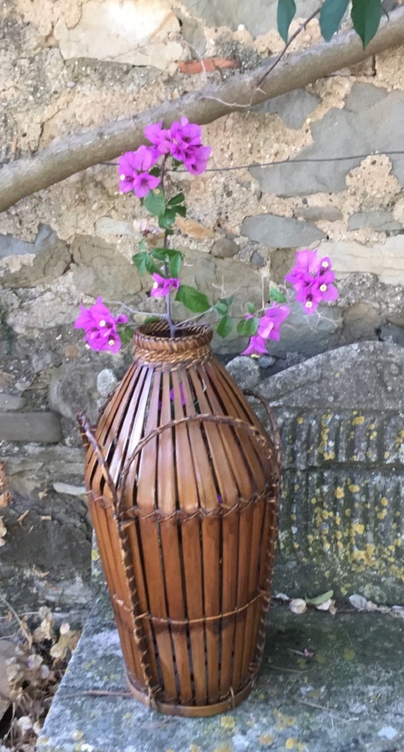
> What's the as-the-crow-flies distance from the curved wicker handle at pixel (184, 422) to the stone block at pixel (342, 470)?
a: 32.8 cm b: 19.9 cm
a
> I'm wondering how far the woven bamboo vase at pixel (184, 524) is from the thin branch at pixel (287, 46).
a: 59.5 cm b: 265.0 cm c: 125.5 cm
a
> What distance separates the purple flower cluster at pixel (160, 146) from the camera?
a: 45.9 cm b: 90.1 cm
b
> Depth of the woven bamboo vase at pixel (184, 524) from the viewer?
a: 90.9 cm b: 45.4 cm
a
> Estimate the distance between the camera and the curved wicker handle at pixel (184, 422).
a: 91.4 cm b: 54.3 cm
a
> Tell me the distance from the camera to the stone block at pixel (342, 470).
a: 115.0 cm b: 67.5 cm
a
> what is distance of the thin branch at pixel (287, 46) to the camera
a: 103.1 cm b: 55.0 cm
a
